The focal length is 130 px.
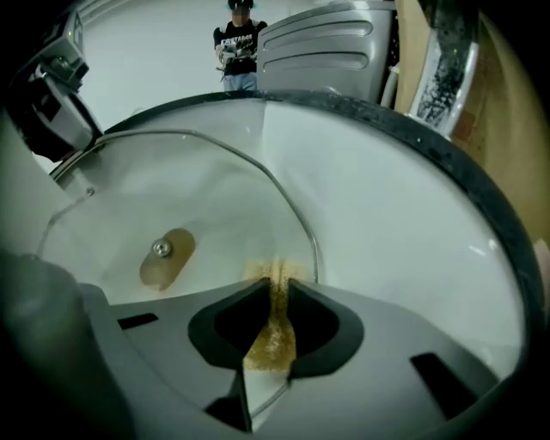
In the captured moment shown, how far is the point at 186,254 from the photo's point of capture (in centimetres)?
12.9

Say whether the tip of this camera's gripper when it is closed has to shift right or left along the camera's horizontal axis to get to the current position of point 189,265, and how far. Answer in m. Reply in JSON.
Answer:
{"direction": "left", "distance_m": 0.092}

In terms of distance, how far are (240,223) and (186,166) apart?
0.388 feet

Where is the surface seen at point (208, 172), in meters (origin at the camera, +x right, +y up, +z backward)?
(-0.102, 0.067, -0.174)

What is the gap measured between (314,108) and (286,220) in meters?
0.138

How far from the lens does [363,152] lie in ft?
0.274

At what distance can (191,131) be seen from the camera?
152 millimetres

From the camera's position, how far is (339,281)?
12.5 centimetres

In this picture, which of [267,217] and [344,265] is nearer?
[344,265]

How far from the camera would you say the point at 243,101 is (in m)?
0.163

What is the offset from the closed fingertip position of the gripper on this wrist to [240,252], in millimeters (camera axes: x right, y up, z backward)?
(-37, 12, -41)

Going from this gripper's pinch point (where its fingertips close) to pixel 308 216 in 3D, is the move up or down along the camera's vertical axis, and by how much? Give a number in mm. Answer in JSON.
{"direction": "up", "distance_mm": 55}

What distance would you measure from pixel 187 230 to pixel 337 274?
0.593 ft

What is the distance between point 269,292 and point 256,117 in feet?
0.805

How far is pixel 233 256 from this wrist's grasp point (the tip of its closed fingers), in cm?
5.8

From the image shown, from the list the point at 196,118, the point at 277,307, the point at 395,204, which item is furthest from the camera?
the point at 196,118

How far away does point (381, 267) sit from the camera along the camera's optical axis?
0.086 metres

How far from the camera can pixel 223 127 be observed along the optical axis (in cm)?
17.1

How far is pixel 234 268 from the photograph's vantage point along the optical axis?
0.139m

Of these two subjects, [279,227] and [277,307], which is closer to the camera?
[277,307]

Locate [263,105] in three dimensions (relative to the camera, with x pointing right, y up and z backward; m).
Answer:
(-0.023, 0.187, -0.176)

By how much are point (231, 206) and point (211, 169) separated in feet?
0.223

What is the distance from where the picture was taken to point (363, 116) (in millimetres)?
67

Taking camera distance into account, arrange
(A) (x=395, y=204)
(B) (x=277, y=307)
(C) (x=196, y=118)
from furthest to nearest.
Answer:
(C) (x=196, y=118), (B) (x=277, y=307), (A) (x=395, y=204)

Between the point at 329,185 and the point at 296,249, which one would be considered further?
the point at 296,249

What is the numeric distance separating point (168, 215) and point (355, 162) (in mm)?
212

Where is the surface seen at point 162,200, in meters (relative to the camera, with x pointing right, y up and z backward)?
(-0.153, 0.023, -0.141)
